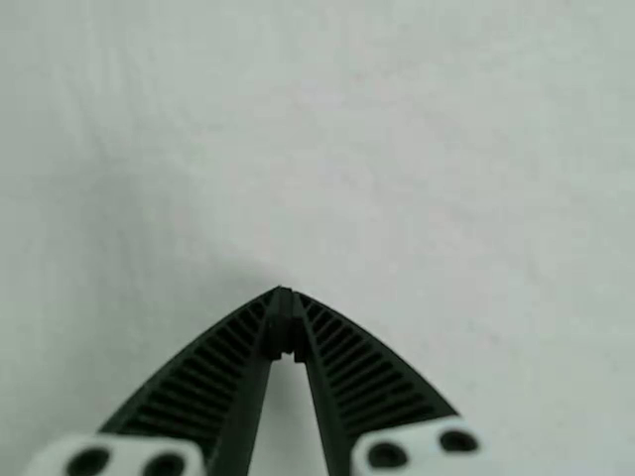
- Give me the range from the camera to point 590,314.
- Approximately 128 mm.
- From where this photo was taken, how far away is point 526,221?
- Around 135 mm.
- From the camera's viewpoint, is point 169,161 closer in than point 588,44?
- no
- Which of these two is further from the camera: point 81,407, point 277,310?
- Point 81,407 is further.
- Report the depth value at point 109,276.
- Maybe 172 mm.
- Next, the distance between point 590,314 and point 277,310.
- Close to 89 mm.
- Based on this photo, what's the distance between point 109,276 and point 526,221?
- The distance is about 148 mm.
